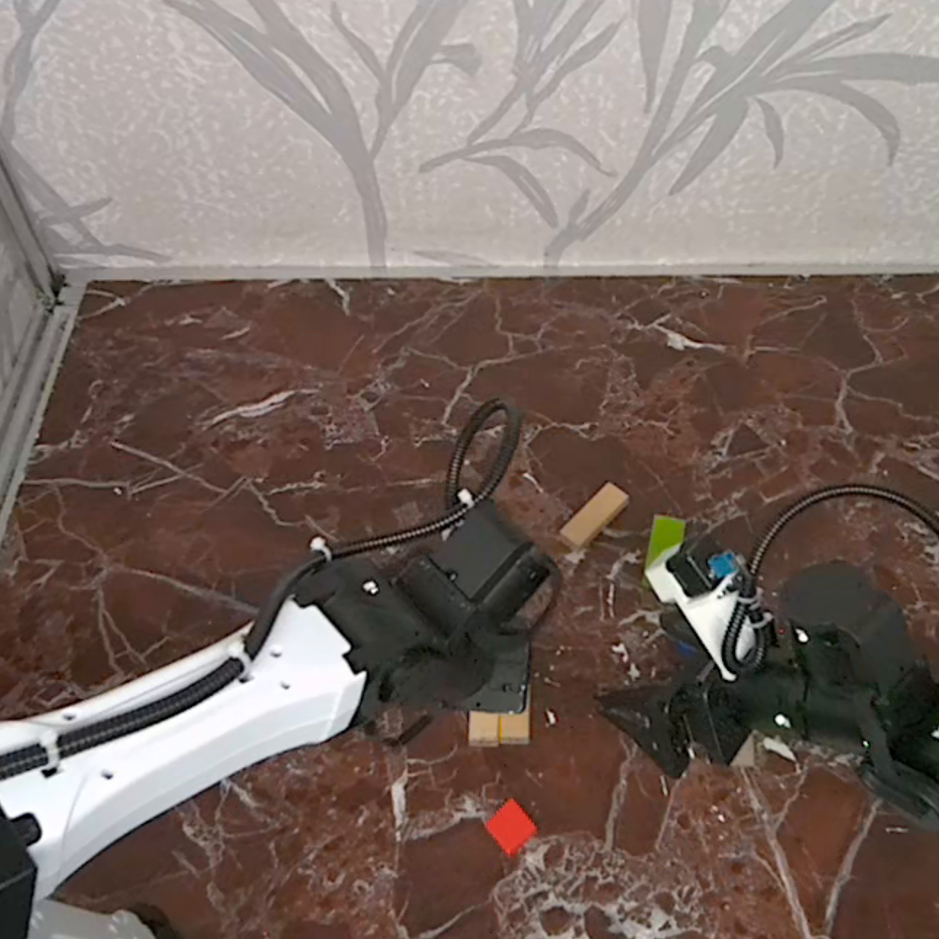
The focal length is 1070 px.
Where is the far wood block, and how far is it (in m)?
(597, 508), 1.027 m
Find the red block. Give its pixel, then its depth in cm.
(511, 826), 84.7 cm
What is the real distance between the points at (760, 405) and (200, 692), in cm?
75.7
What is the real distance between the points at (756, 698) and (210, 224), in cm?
81.8
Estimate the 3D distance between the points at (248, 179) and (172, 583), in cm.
45.1
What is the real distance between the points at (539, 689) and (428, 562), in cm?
32.2
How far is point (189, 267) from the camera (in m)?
1.282
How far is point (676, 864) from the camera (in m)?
0.833
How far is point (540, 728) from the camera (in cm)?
90.3
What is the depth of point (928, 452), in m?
1.089
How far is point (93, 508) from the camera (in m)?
1.043
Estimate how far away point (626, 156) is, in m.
1.169
